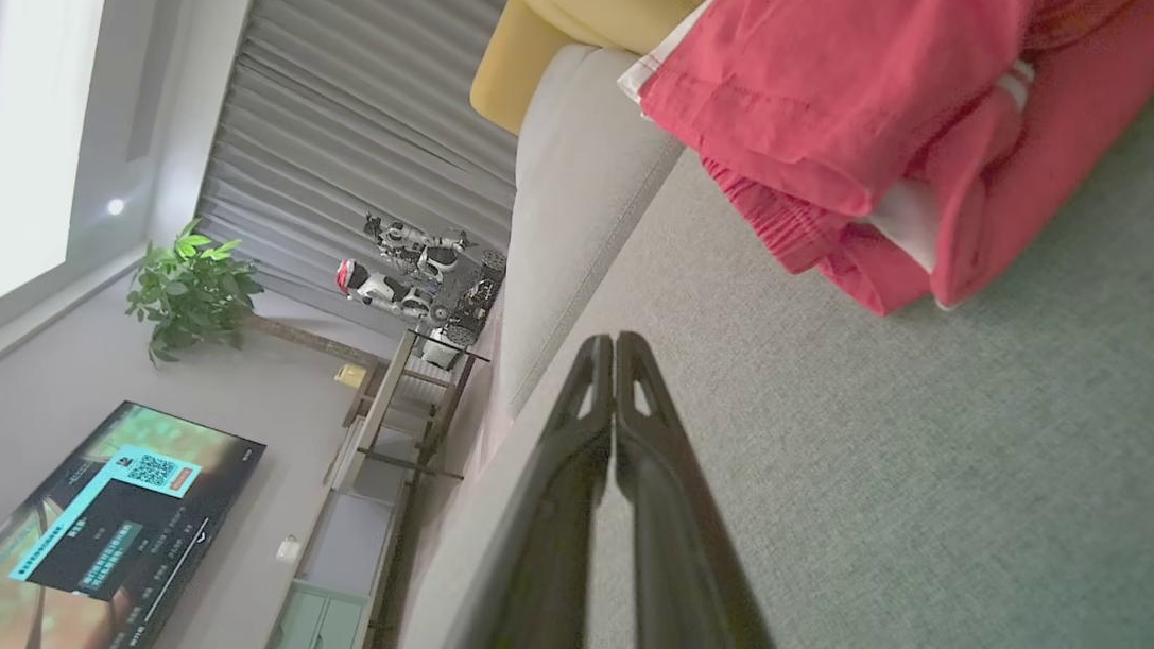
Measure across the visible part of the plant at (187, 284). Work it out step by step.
True size ≈ 65.0 cm
Edges: (168, 247), (218, 342)
Apparent size = √((218 - 168)² + (342 - 247)²) = 107 px
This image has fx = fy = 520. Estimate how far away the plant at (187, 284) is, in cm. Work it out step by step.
Distance from the camera = focal length × true size / apparent size = 520 × 65.0 / 107 = 315.9 cm
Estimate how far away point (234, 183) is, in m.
3.617
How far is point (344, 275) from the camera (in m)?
3.738
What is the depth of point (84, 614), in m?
1.859
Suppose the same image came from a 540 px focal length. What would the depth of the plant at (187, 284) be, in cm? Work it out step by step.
Distance from the camera = focal length × true size / apparent size = 540 × 65.0 / 107 = 328.0 cm
